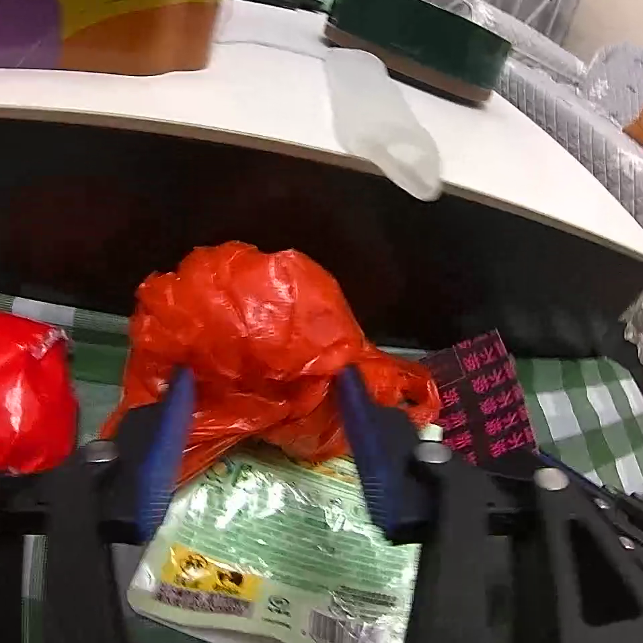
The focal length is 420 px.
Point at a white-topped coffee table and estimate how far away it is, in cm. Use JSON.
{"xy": [202, 101], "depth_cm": 13.4}
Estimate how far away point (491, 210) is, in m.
0.143
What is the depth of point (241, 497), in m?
0.129
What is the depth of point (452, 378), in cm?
17.1
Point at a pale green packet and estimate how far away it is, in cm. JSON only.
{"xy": [289, 558], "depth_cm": 11.6}
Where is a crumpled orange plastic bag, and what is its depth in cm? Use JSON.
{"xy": [262, 329], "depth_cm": 10.7}
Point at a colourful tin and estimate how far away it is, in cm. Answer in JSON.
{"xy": [27, 0], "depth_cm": 11.2}
